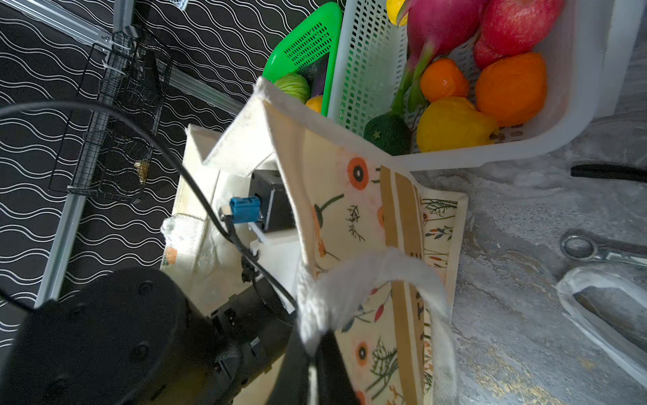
Report the depth value at the surface at 120,343.
10.1 centimetres.
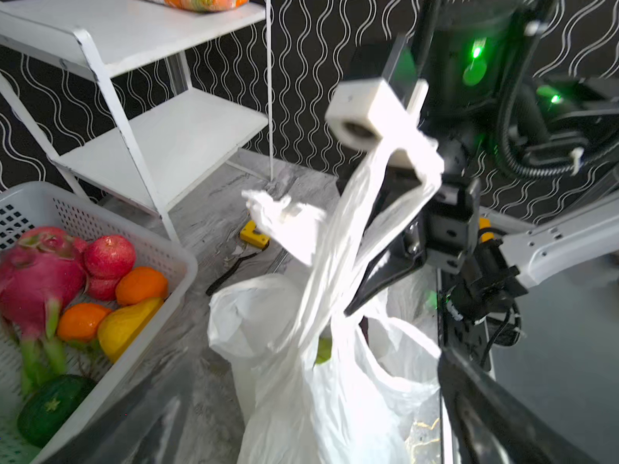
Report the depth value at the surface at 411,79.
12.9 centimetres.
